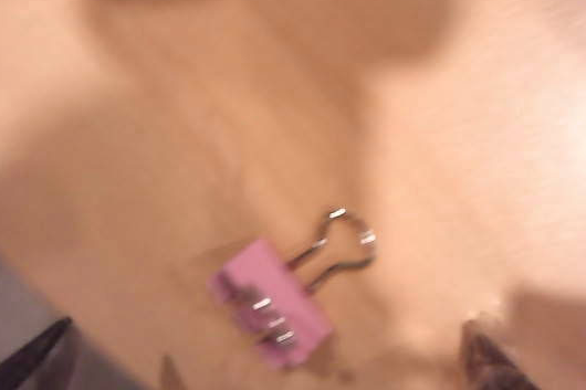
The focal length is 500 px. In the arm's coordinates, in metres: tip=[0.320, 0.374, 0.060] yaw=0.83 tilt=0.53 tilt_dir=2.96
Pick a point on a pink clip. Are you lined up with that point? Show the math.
Pink clip: pixel (279, 308)
Going straight down, the gripper lands at: (303, 298)
Offset right in the image ~ -0.006 m
Offset up in the image ~ -0.003 m
Image right, in the arm's axes = (cos(yaw), sin(yaw)) = (cos(0.83), sin(0.83)) = (0.675, 0.738)
Image up, in the arm's axes = (-sin(yaw), cos(yaw)) = (-0.738, 0.675)
Move = offset right * image right + offset up * image up = -0.006 * (0.675, 0.738) + (-0.003) * (-0.738, 0.675) = (-0.002, -0.006) m
Goal = tip + move = (0.320, 0.374) + (-0.002, -0.006) = (0.318, 0.368) m
Distance to move = sqrt((-0.002)**2 + (-0.006)**2) = 0.006 m
Lined up (within 0.02 m)? 0.006 < 0.02, so yes
